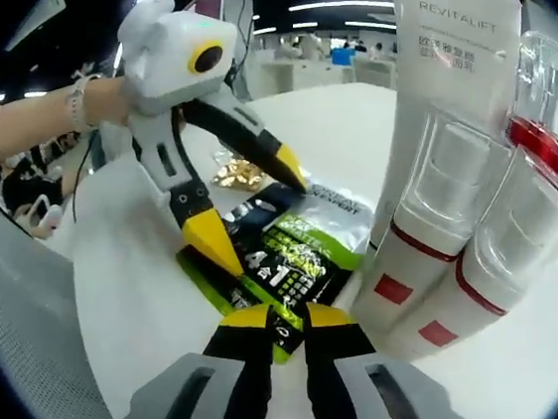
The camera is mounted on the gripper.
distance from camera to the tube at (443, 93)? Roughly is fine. ~50 mm.
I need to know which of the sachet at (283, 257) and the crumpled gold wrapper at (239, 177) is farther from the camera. The crumpled gold wrapper.
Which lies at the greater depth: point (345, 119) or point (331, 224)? Point (345, 119).
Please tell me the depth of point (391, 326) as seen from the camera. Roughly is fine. ~79 mm.
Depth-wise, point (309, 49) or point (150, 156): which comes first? Point (150, 156).
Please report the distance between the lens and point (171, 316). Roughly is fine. ~120 mm.
